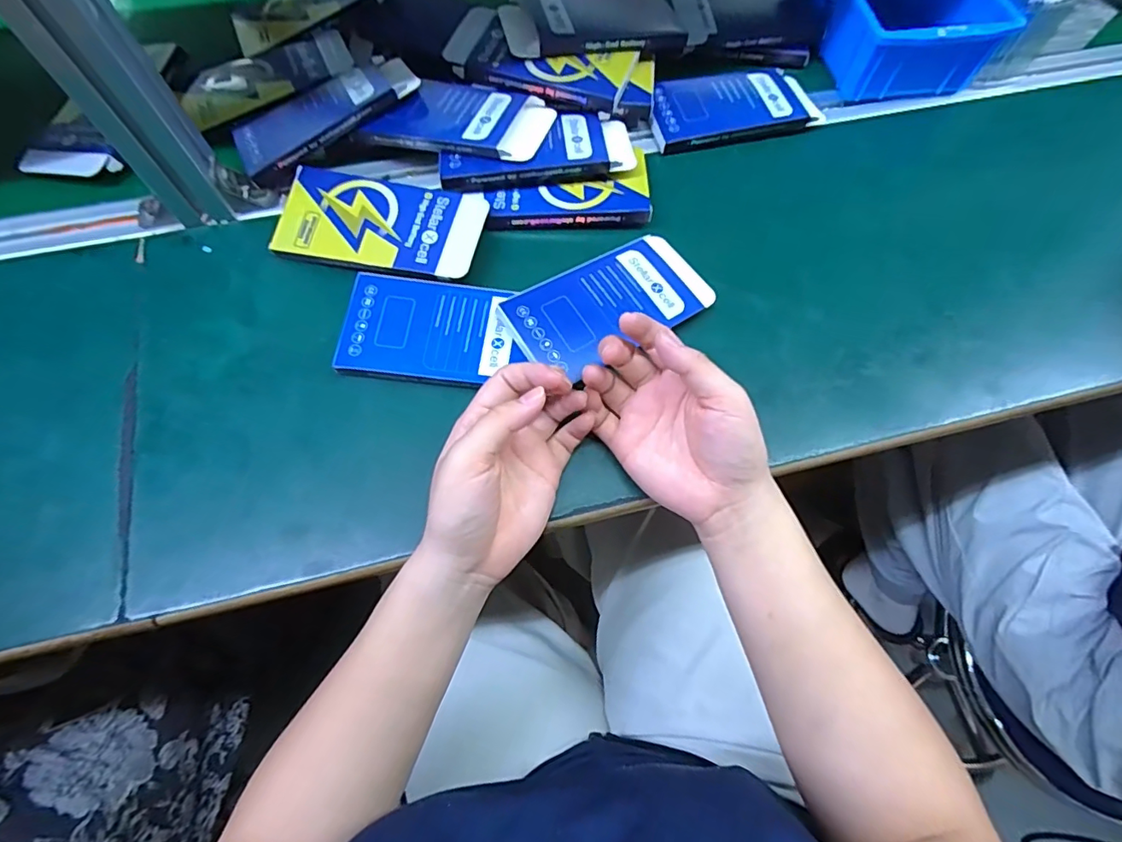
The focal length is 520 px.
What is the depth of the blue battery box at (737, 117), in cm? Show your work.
Opposite edges: (652, 130), (813, 102)
Physical size: about 14.9 cm
Size in pixels = sqrt((813 - 652)^2 + (130 - 102)^2) = 163 px
Distance = focal length * physical size / size in pixels = 520 * 14.9 / 163 = 47.5 cm
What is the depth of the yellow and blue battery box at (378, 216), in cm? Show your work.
Opposite edges: (283, 208), (479, 239)
Physical size: about 15.3 cm
Size in pixels = sqrt((479 - 283)^2 + (239 - 208)^2) = 198 px
Distance = focal length * physical size / size in pixels = 520 * 15.3 / 198 = 40.2 cm
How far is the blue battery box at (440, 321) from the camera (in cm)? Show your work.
Opposite edges: (339, 337), (525, 358)
Physical size: about 13.5 cm
Size in pixels = sqrt((525 - 339)^2 + (358 - 337)^2) = 187 px
Distance = focal length * physical size / size in pixels = 520 * 13.5 / 187 = 37.5 cm
